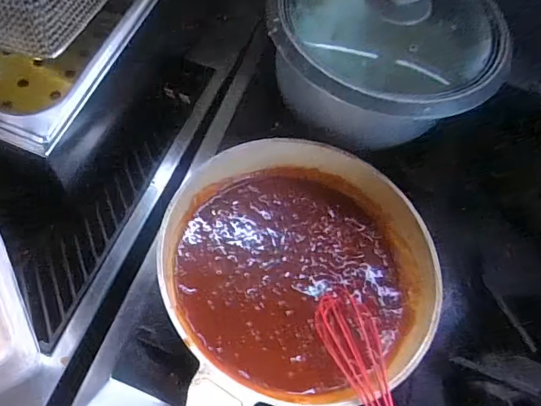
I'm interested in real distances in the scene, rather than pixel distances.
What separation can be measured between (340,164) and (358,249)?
0.341ft

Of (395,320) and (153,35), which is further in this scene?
(153,35)

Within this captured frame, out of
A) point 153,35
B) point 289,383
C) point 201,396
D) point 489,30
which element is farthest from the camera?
point 153,35

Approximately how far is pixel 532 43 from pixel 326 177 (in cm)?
31.8

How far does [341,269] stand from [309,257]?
3.8cm

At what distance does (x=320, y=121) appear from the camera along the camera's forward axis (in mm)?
545

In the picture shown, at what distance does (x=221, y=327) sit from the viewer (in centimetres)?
46.1

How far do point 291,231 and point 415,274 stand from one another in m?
0.141

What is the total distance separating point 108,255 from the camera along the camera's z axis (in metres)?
0.523

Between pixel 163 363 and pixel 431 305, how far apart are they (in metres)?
0.284

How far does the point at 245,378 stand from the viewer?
42.6cm

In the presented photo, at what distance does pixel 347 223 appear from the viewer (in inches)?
21.45

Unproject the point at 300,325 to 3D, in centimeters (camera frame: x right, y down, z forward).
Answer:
(2.9, 12.8, 47.8)

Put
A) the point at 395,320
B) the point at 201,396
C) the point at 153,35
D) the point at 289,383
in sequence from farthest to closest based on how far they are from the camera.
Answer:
the point at 153,35 > the point at 395,320 > the point at 289,383 > the point at 201,396

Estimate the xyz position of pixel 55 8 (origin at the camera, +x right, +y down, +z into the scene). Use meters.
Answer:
(-0.279, -0.252, 0.541)

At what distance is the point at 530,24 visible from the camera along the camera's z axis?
618 millimetres

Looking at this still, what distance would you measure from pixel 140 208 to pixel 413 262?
12.90 inches

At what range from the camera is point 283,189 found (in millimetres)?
551

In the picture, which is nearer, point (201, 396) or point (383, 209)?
point (201, 396)

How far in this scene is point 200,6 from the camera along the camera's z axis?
0.643 meters

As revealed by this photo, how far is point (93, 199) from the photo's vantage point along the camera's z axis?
0.555 meters

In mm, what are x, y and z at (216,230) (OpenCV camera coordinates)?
(-64, 32, 510)

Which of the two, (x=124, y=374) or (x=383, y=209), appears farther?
(x=383, y=209)
